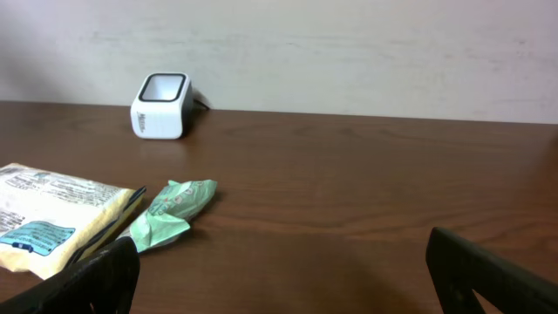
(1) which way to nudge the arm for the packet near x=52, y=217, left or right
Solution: Left, judging by the image.
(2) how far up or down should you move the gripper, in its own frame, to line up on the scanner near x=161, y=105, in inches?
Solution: The gripper should go 1.9 in down.
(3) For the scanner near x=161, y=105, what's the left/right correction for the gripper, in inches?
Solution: Estimate: 7.6 in to the left.
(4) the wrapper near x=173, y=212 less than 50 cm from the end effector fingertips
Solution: yes
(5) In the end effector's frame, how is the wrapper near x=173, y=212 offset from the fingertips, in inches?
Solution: Move the gripper 4.3 in to the left, 4.1 in down and 6.7 in forward.
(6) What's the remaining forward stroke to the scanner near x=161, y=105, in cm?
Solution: That'd be 38.5 cm.
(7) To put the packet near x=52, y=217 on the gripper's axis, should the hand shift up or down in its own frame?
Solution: In the gripper's own frame, pointing straight at the packet near x=52, y=217 requires the gripper to move down.
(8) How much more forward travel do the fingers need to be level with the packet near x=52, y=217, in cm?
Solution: Something like 15.7 cm.
